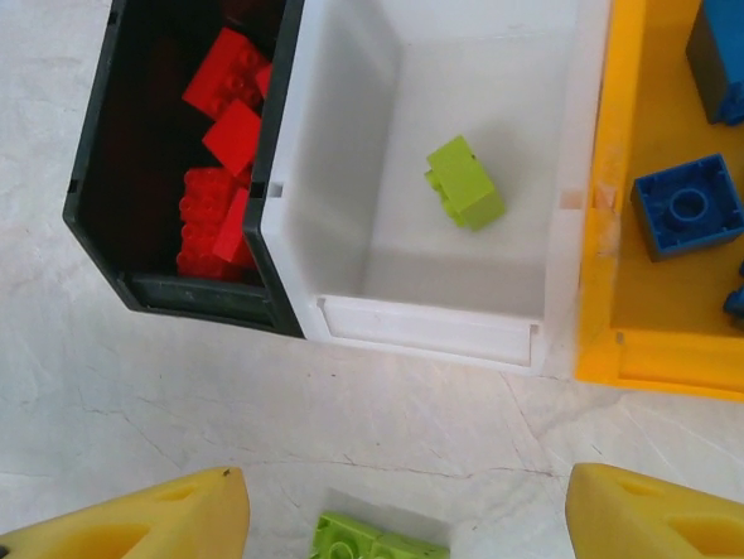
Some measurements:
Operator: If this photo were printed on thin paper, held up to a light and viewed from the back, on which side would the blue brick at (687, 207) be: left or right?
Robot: Left
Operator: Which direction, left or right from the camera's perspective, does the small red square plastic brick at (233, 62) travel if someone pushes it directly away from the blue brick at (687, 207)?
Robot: Left
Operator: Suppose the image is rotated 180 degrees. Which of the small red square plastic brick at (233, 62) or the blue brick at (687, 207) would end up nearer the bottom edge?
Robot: The small red square plastic brick
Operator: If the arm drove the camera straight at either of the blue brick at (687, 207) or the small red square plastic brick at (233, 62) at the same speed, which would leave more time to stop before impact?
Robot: The small red square plastic brick
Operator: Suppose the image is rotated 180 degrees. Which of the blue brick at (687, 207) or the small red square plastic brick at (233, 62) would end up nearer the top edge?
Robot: The blue brick
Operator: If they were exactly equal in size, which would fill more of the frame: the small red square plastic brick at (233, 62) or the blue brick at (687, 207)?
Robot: The blue brick
